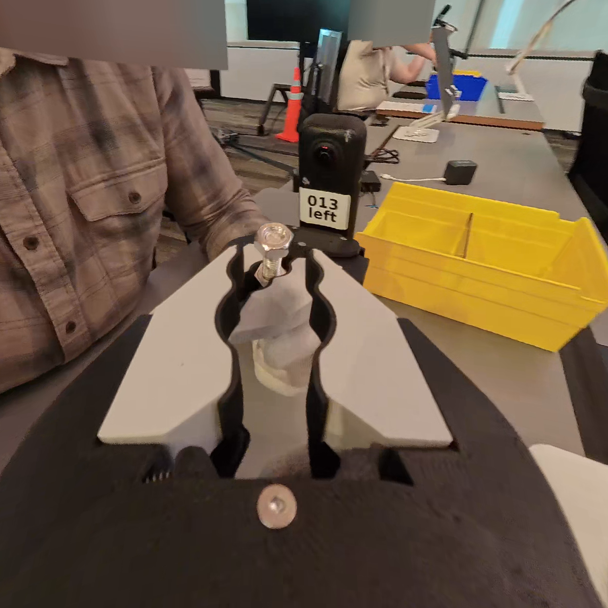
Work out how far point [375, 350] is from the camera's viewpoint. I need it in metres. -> 0.086 metres
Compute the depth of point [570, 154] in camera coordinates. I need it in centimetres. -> 359.8 centimetres
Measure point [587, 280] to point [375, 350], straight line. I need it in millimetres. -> 475 millimetres
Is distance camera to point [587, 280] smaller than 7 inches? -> no
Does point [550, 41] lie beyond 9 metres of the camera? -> no
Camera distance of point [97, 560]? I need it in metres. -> 0.044 metres
